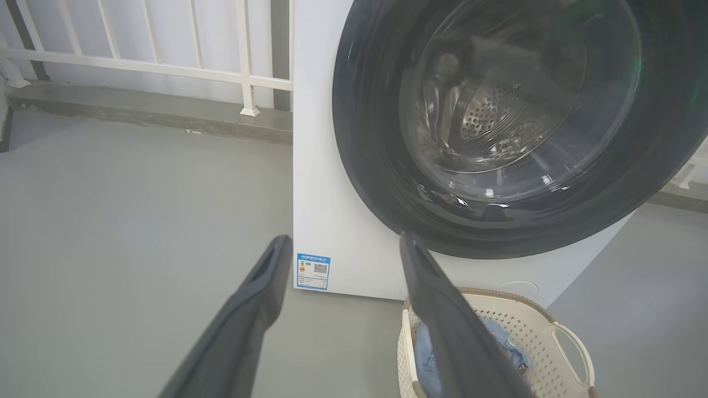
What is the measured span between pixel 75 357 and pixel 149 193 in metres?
0.473

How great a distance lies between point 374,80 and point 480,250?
31.3cm

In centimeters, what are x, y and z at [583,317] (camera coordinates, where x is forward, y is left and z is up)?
(63.6, -56.1, -30.5)

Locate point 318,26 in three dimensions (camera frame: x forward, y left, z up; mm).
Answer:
(312, 37, 190)

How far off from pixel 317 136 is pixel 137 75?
1223 mm

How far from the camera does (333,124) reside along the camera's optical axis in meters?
0.345

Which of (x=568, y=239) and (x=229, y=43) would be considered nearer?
(x=568, y=239)

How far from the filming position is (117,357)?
44.9 cm

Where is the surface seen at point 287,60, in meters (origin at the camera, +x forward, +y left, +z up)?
(1.037, 0.244, 0.498)

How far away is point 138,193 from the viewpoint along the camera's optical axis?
2.587 feet

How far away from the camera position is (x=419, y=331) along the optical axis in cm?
49.5

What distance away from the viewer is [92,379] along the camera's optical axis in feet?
1.364

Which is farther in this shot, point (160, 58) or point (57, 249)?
point (160, 58)

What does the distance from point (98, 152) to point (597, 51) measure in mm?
1327

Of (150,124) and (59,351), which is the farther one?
(150,124)

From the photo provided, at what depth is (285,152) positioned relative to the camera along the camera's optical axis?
1093 mm

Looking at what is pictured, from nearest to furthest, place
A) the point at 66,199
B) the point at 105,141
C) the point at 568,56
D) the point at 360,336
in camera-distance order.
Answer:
the point at 568,56 < the point at 360,336 < the point at 66,199 < the point at 105,141

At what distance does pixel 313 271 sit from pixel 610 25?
1.854ft

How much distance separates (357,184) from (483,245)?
22.7 centimetres

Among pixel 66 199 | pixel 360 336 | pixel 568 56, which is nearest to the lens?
pixel 568 56

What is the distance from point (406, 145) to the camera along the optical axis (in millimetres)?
390

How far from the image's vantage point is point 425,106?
38.6cm

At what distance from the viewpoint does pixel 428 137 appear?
41.1 cm
